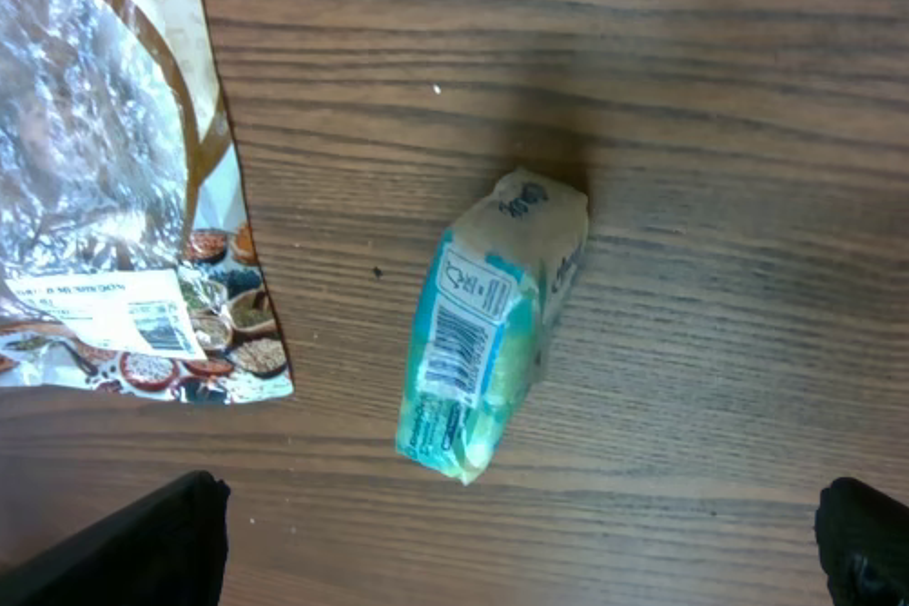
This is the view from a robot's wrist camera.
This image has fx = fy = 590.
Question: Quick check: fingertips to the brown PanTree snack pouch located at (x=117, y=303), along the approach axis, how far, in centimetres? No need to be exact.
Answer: Roughly 10 centimetres ahead of the tips.

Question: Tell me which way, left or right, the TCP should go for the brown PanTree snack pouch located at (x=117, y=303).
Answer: Should be left.

